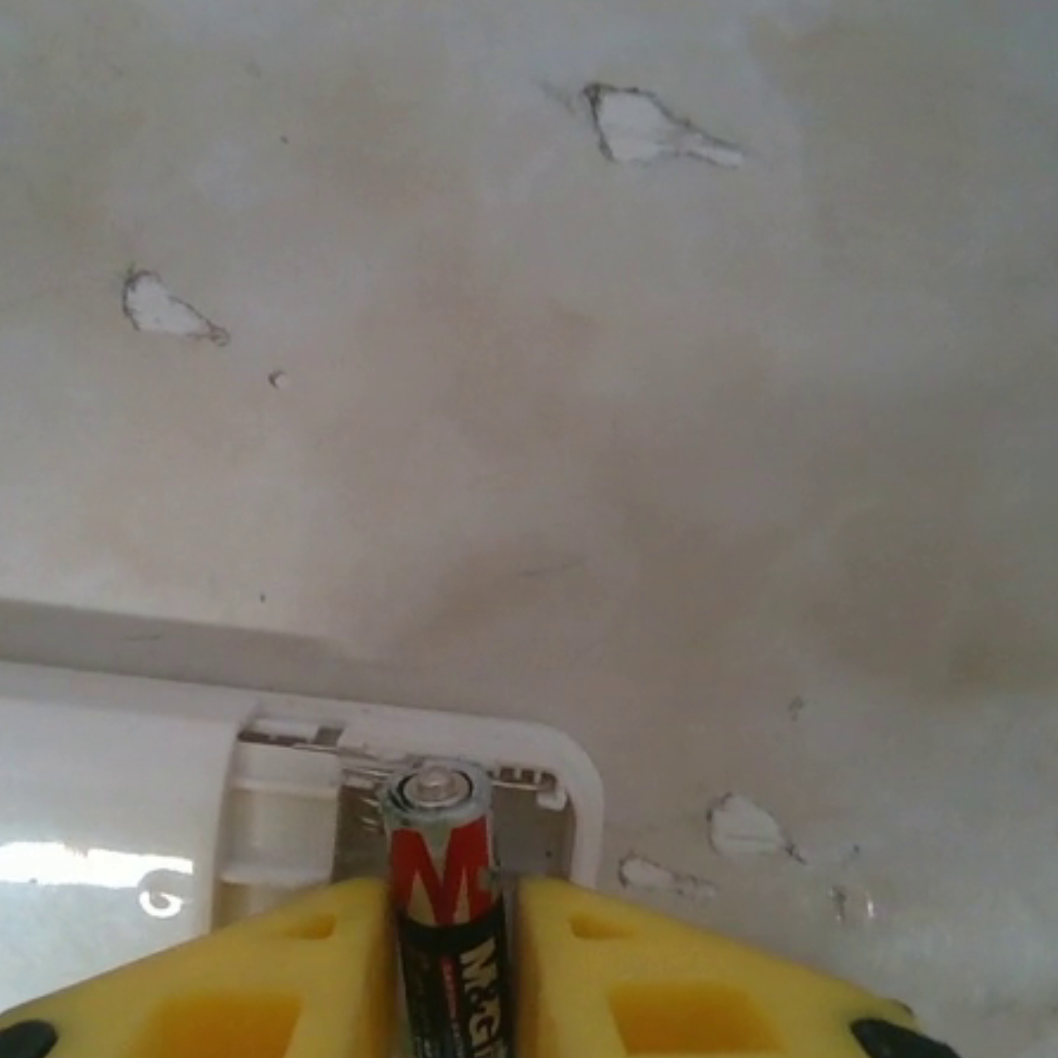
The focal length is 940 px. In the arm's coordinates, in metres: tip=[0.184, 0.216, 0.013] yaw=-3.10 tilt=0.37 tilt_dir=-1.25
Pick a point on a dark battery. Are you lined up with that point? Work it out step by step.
Dark battery: pixel (437, 805)
Going straight down, the gripper lands at: (457, 924)
Error right in the picture ≈ -0.001 m
Error up in the picture ≈ 0.016 m
Picture right, in the arm's axes = (cos(yaw), sin(yaw)) = (cos(-3.10), sin(-3.10)) = (-0.999, -0.042)
Picture up, in the arm's axes = (-sin(yaw), cos(yaw)) = (0.042, -0.999)
Move = error right × picture right + error up × picture up = -0.001 × (-0.999, -0.042) + 0.016 × (0.042, -0.999) = (0.002, -0.016) m
Goal = tip + move = (0.184, 0.216) + (0.002, -0.016) = (0.186, 0.200) m
Length of the move = √(0.002² + (-0.016)²) = 0.016 m
Lined up (within 0.02 m)? 0.016 < 0.02, so yes
